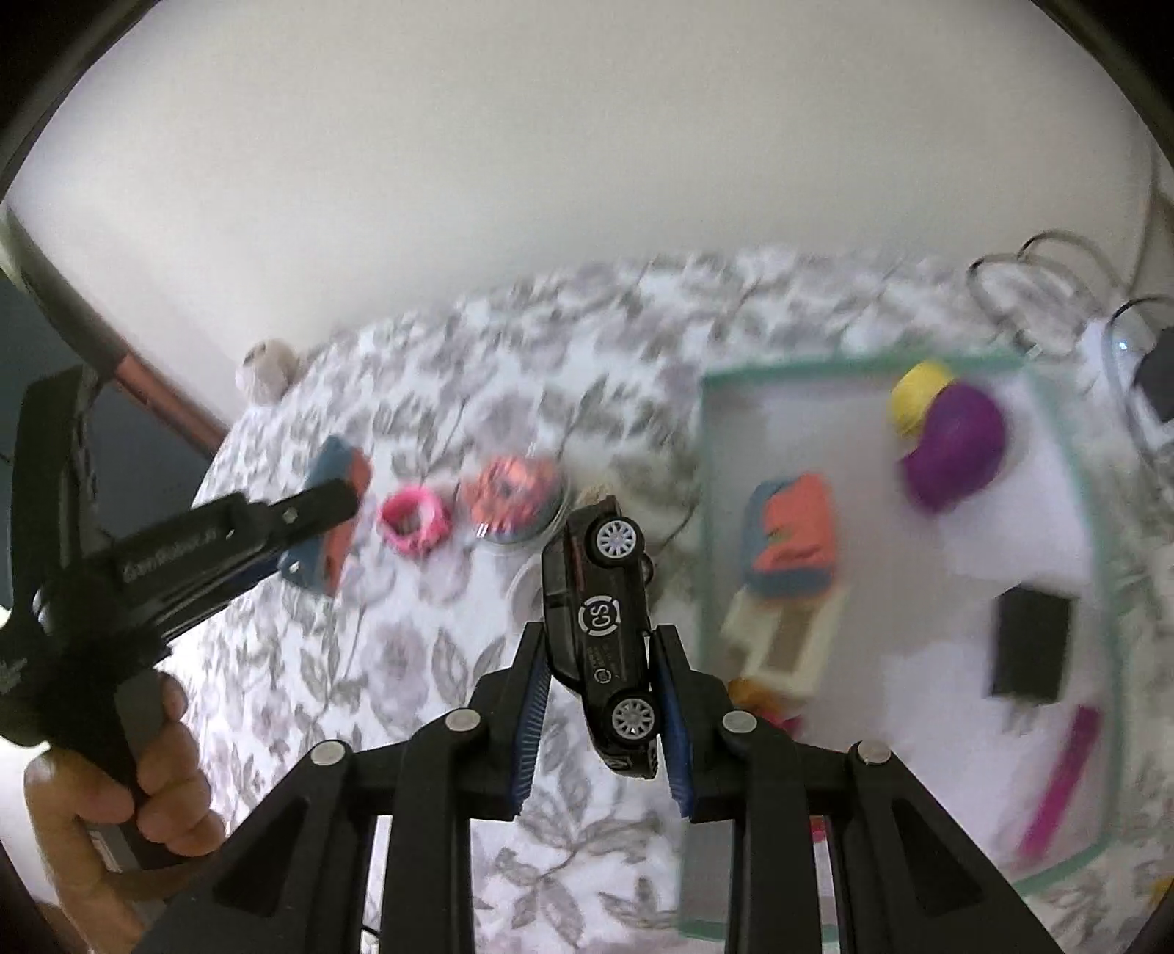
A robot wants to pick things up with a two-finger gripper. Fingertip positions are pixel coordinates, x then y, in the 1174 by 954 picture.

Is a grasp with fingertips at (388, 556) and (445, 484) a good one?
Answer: Yes

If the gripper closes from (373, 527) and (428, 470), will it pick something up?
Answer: No

